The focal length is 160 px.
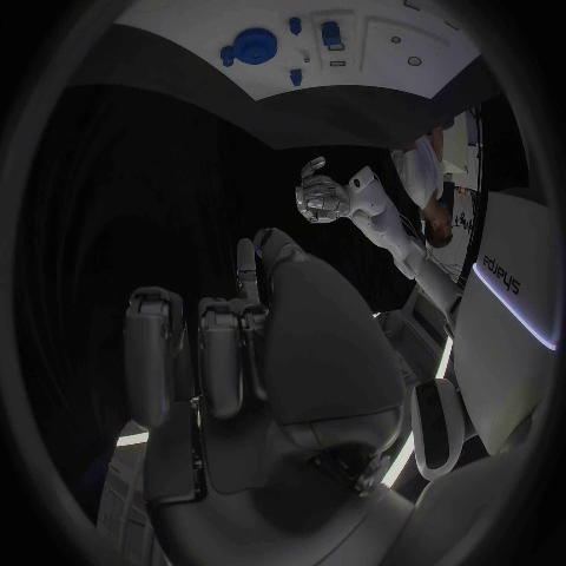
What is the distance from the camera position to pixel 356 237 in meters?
1.092

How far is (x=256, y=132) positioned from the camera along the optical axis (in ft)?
1.598

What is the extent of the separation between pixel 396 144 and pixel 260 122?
20.71 inches

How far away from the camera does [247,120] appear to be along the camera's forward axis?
387 millimetres

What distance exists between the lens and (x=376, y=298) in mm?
1348

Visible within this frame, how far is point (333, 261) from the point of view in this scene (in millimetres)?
1127

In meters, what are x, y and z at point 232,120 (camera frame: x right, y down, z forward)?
(-0.142, -0.396, 0.372)

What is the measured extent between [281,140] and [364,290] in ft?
3.833

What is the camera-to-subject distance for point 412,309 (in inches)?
96.33

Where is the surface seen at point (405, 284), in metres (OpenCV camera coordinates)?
(1.308, 0.015, 1.342)

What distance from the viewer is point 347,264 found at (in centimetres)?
116.9

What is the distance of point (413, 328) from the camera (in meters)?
2.303

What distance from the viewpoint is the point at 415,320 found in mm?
2398

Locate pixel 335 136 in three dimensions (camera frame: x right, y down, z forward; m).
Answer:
(0.222, -0.466, 0.500)
